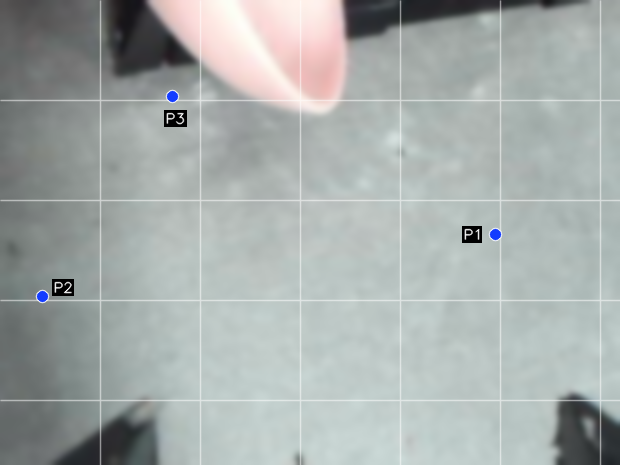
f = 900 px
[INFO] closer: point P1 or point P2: Point P2
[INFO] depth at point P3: 33 cm
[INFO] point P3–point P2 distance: 8 cm
